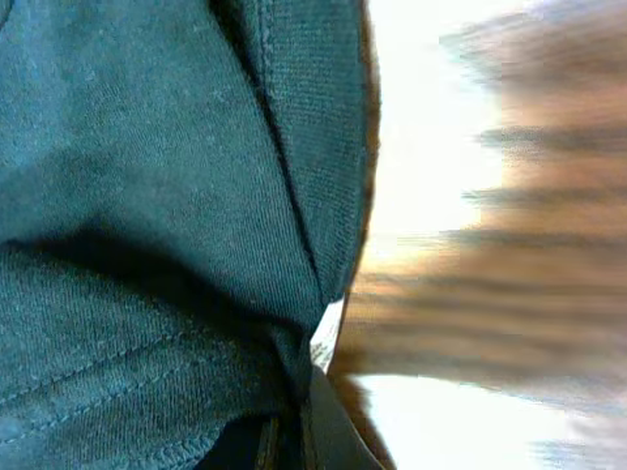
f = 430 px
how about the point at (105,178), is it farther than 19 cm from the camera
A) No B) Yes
A) No
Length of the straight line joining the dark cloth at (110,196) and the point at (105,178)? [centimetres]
0.5 cm.
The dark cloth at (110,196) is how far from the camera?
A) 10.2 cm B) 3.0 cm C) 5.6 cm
A) 10.2 cm
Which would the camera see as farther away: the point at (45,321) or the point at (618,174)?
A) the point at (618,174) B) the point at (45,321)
B) the point at (45,321)
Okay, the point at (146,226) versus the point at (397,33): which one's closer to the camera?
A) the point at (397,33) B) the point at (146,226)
A) the point at (397,33)
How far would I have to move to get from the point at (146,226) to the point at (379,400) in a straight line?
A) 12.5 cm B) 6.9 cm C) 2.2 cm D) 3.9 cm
B) 6.9 cm
